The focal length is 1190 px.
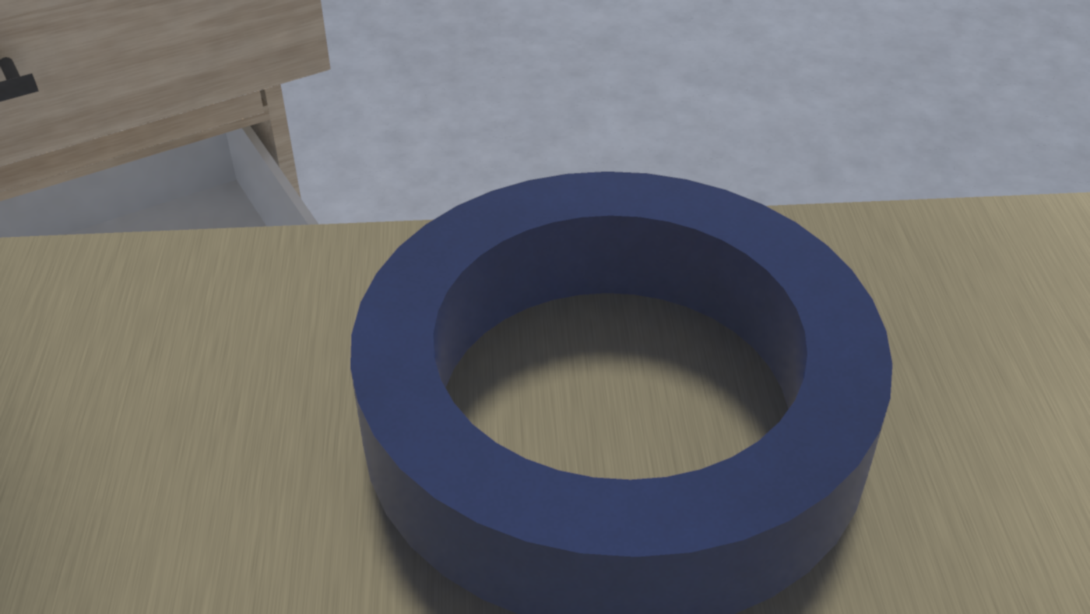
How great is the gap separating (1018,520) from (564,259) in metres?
0.112

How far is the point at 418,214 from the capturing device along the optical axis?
1701 millimetres

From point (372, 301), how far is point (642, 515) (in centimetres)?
7.7

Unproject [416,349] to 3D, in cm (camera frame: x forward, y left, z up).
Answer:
(23.9, 2.6, -0.9)

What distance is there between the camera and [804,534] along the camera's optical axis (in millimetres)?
217

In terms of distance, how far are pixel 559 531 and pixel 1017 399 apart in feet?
0.383

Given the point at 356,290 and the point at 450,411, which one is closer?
the point at 450,411

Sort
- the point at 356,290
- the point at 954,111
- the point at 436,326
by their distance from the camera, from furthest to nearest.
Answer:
the point at 954,111 > the point at 356,290 > the point at 436,326

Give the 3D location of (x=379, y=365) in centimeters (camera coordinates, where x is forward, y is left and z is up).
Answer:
(23.6, 3.3, -1.2)

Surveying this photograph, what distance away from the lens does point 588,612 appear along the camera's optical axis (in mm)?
216

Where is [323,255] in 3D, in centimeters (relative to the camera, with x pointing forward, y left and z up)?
(29.8, 5.5, 1.3)

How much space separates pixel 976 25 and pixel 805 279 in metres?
2.018

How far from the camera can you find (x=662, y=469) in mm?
248

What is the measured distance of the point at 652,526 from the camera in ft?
0.681

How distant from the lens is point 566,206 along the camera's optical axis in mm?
273

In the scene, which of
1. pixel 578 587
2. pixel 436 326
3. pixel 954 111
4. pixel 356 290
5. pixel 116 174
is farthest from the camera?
pixel 954 111

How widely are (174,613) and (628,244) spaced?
0.414 feet

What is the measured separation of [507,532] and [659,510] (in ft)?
0.090

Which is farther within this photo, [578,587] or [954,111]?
[954,111]

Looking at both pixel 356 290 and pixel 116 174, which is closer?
pixel 356 290

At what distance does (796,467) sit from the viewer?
0.217 m

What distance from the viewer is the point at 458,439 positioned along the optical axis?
0.222 m

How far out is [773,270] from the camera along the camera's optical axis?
257 mm
